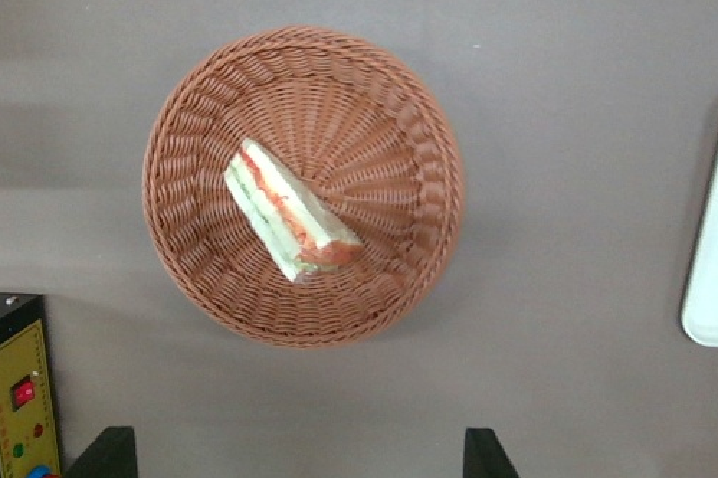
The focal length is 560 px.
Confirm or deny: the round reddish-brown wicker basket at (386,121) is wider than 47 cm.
no

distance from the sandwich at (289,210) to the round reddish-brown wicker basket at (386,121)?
about 13.8 cm

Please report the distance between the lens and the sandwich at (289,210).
about 46.9 cm

